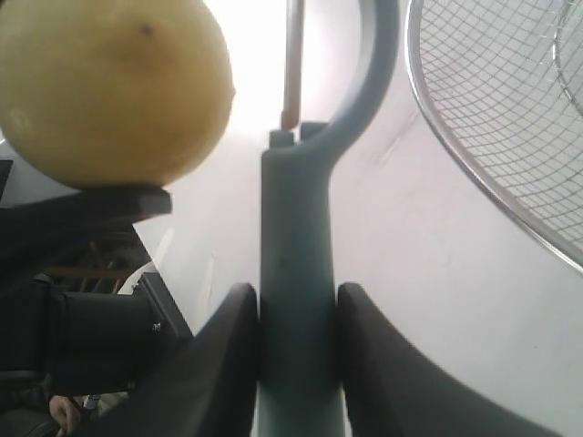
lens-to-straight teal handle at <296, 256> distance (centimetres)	10.2
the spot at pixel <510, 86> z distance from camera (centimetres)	24.9
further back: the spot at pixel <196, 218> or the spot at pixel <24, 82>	spot at pixel <196, 218>
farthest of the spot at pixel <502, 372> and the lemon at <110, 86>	spot at pixel <502, 372>
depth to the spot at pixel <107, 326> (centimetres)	41.8
